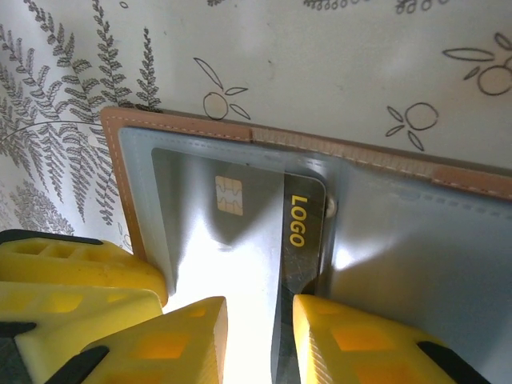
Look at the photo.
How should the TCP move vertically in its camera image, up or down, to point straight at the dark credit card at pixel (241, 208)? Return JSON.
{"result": "up"}
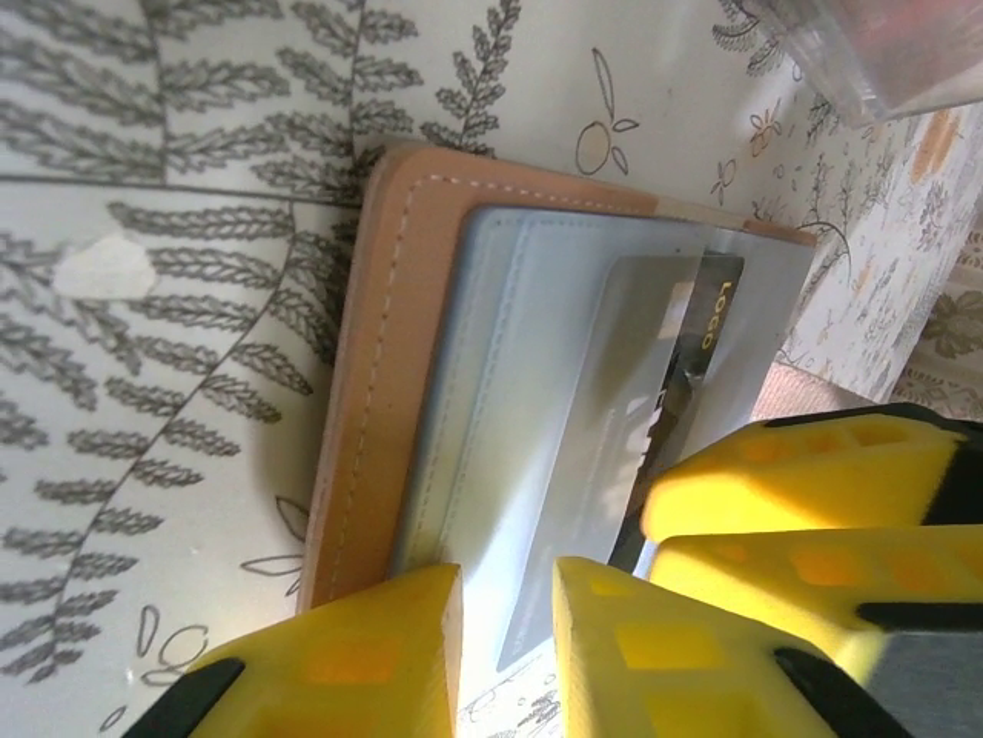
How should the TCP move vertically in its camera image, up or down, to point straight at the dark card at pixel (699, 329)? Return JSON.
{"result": "up"}
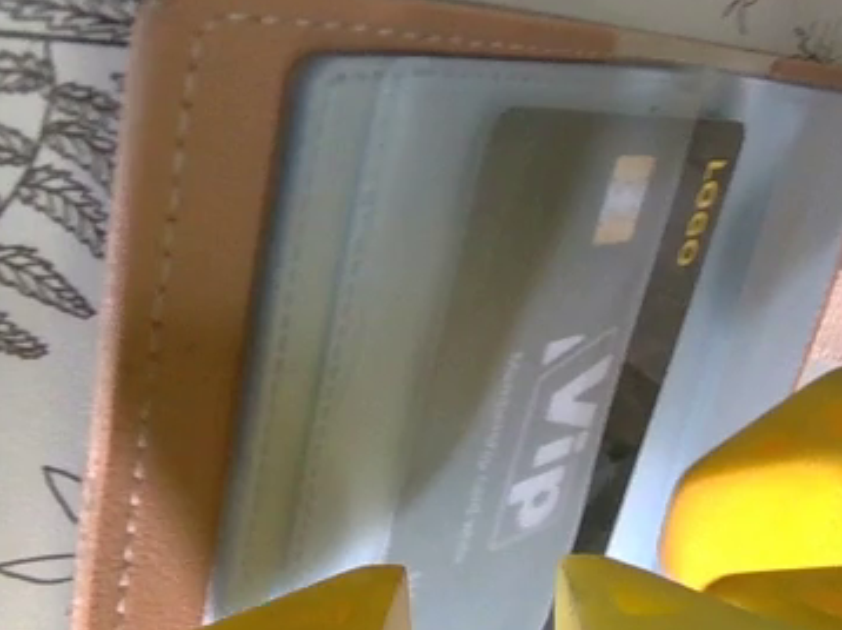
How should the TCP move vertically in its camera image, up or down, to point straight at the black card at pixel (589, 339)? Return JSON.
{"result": "up"}
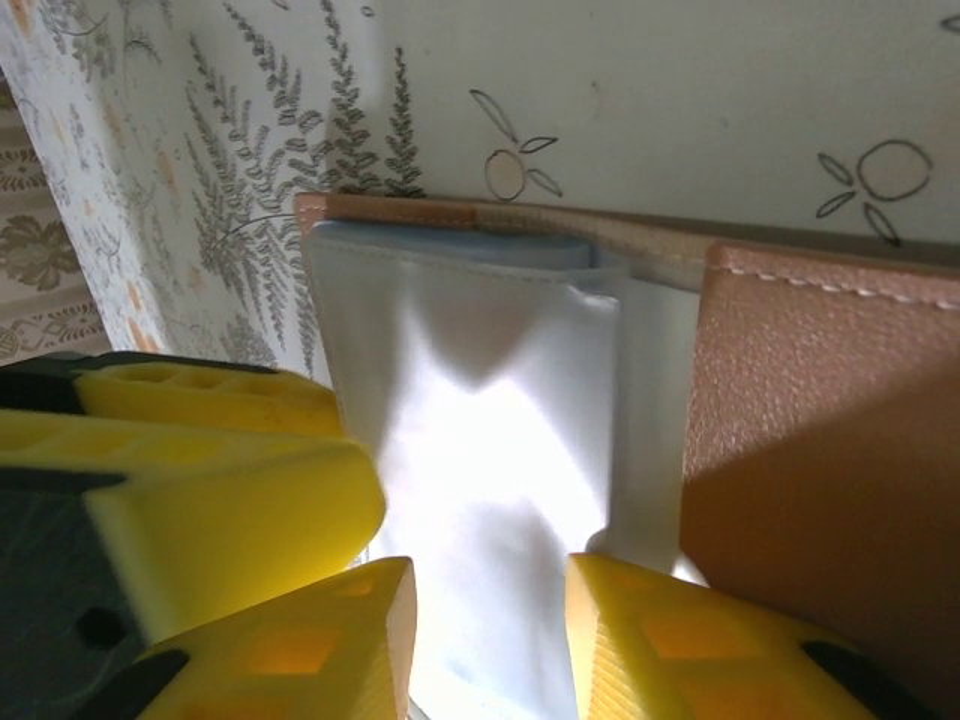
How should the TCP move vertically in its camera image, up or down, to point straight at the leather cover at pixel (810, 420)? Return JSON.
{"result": "up"}
